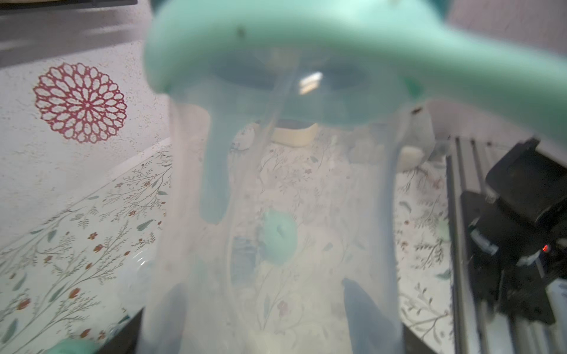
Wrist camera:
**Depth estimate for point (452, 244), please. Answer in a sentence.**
The estimated depth of point (452, 244) from the camera is 31.2 cm.

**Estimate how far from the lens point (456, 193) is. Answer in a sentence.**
Seen from the camera, point (456, 193) lies at a depth of 38.3 cm.

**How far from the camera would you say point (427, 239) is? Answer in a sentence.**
The depth of point (427, 239) is 32.2 cm.

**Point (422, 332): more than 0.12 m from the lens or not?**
Yes

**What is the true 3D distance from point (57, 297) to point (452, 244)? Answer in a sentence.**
In the real scene, point (57, 297) and point (452, 244) are separated by 62.6 cm, point to point.

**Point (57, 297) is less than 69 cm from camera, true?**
Yes

